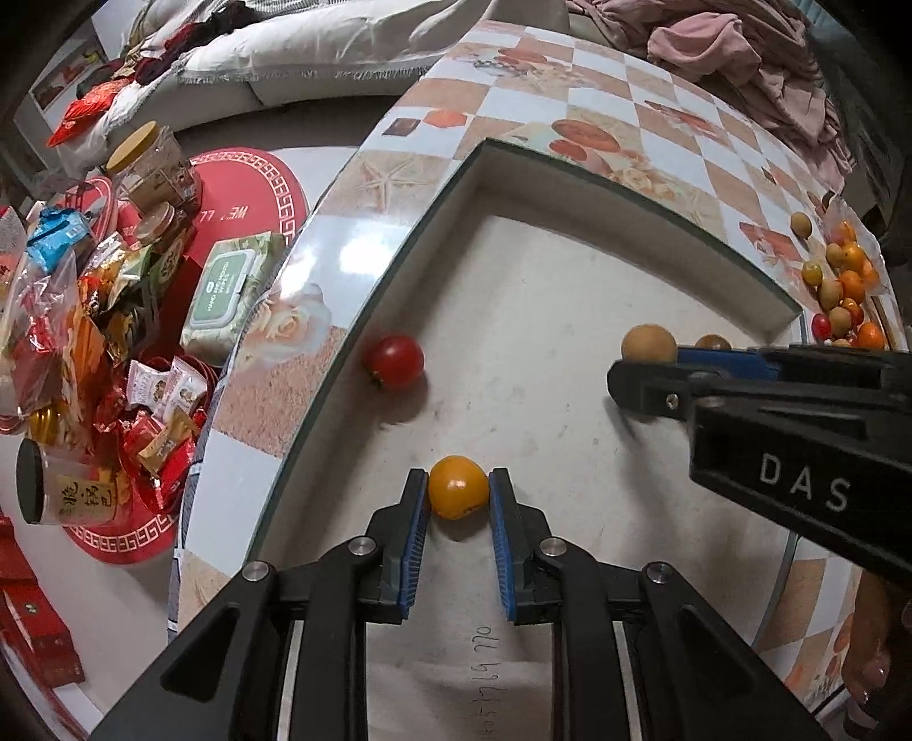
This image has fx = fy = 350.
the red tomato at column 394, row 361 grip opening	0.8 inches
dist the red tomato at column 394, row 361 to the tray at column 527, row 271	3.1 inches
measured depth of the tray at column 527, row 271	6.2 inches
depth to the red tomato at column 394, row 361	4.9 inches
